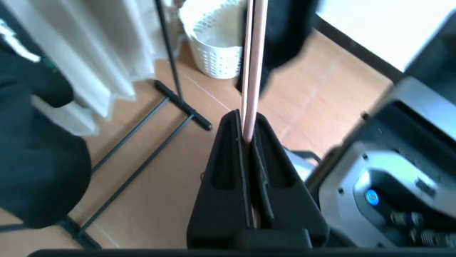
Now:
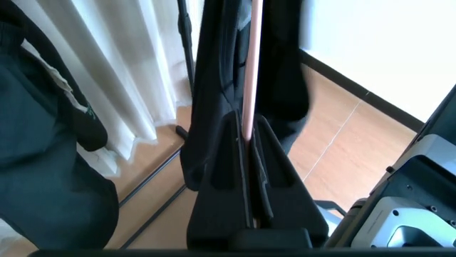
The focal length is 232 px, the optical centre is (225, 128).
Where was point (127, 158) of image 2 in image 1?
[105, 115]
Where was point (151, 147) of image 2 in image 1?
[129, 103]
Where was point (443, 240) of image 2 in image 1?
[406, 180]
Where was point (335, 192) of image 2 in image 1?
[315, 143]
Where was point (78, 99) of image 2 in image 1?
[27, 46]
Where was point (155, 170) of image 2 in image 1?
[135, 127]
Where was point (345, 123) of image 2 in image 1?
[328, 75]
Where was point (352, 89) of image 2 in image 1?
[337, 39]
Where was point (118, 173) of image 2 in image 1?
[97, 131]
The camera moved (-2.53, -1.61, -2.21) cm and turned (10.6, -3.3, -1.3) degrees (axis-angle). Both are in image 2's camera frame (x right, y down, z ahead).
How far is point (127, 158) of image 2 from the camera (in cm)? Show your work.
Same point in image 1: (105, 115)
Lens distortion: small
With the camera's turn undone = (105, 115) rotated by (-10.6, 3.3, 1.3) degrees = (121, 155)
Disparity in x = 121 - 127 = -6 px, too small to triangulate
Depth: about 121.8 cm
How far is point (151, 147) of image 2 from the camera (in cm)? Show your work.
Same point in image 1: (129, 103)
Lens distortion: small
With the camera's turn undone = (129, 103) rotated by (-10.6, 3.3, 1.3) degrees = (145, 144)
Disparity in x = 145 - 151 = -6 px, too small to triangulate
Depth: about 128.0 cm
